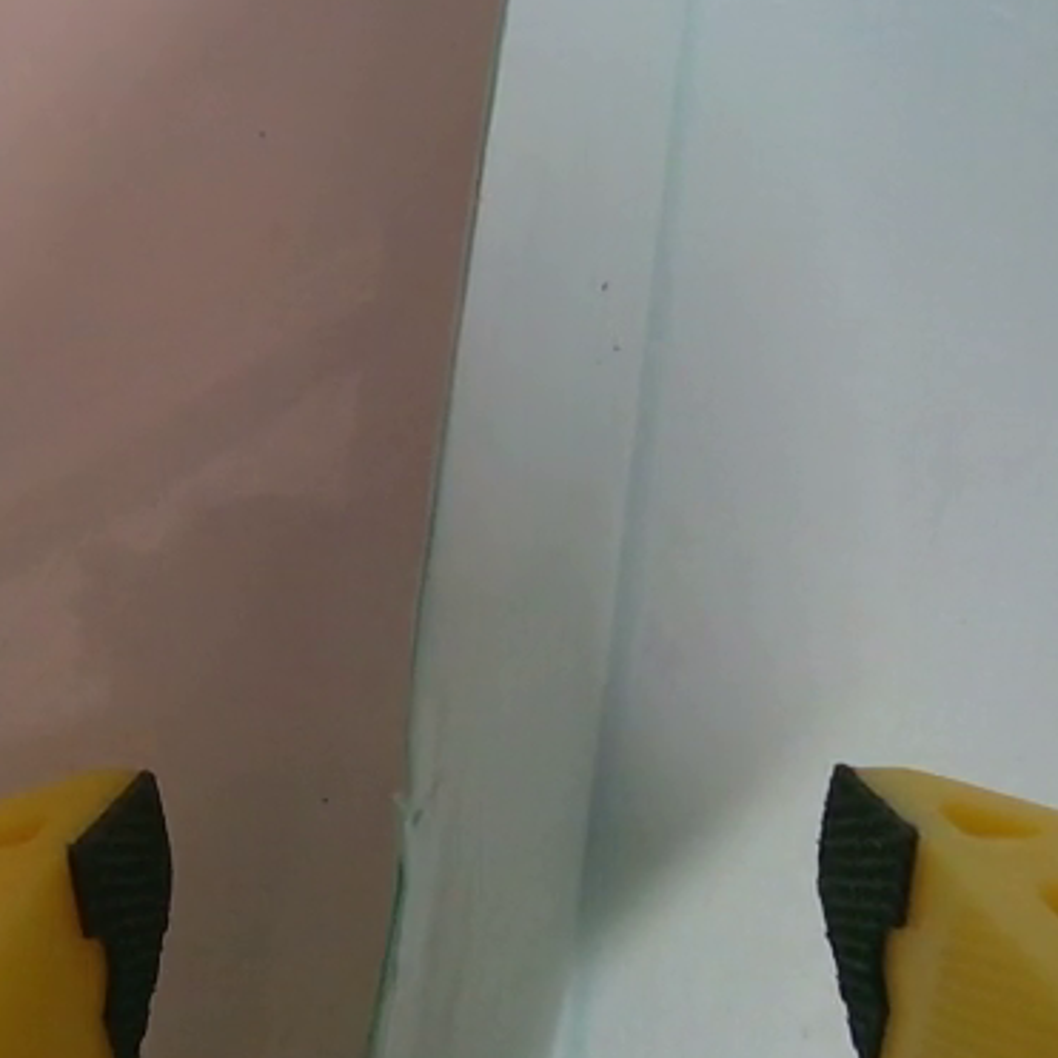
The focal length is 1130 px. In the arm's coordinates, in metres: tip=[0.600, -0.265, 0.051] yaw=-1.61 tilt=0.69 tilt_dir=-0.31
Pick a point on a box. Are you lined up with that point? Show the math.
Box: at (922, 394)
Where the gripper would land if lowered straight down: (465, 806)
Gap right in the image ≈ 0.057 m
Gap up in the image ≈ 0.043 m
Image right, in the arm's axes = (cos(yaw), sin(yaw)) = (cos(-1.61), sin(-1.61)) = (-0.039, -0.999)
Image up, in the arm's axes = (-sin(yaw), cos(yaw)) = (0.999, -0.039)
Move = gap right × image right + gap up × image up = 0.057 × (-0.039, -0.999) + 0.043 × (0.999, -0.039) = (0.041, -0.059) m
Goal = tip + move = (0.600, -0.265) + (0.041, -0.059) = (0.641, -0.324) m
Distance to move = √(0.041² + (-0.059)²) = 0.072 m
Lined up (within 0.02 m)? 0.072 ≥ 0.02, so no
